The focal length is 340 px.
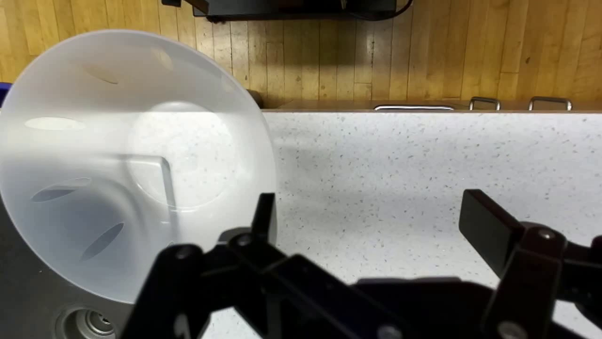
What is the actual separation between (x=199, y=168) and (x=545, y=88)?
118.9cm

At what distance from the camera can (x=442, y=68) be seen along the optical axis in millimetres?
1101

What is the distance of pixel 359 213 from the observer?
1.095ft

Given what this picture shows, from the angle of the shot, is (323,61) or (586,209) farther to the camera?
(323,61)

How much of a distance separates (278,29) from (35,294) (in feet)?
3.022

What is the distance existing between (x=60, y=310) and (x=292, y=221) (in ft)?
1.443

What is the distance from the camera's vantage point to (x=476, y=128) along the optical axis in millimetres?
309

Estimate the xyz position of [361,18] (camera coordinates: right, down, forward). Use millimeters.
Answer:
(179, -456, 1066)

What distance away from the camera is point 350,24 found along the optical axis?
108.7cm

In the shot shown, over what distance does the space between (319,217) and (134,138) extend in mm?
194

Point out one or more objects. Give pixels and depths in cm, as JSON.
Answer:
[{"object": "sink", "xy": [28, 280], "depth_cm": 50.5}, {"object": "bowl", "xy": [134, 165], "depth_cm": 33.5}]

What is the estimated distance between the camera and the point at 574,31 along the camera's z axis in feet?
3.456

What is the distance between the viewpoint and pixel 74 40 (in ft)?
0.726

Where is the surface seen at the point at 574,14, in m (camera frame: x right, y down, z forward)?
(0.820, -0.457, 1.042)

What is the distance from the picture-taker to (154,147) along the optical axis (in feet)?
1.084

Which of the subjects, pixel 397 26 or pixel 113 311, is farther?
pixel 397 26

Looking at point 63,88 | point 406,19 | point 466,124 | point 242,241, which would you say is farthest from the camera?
point 406,19

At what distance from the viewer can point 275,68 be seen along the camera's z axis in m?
1.139
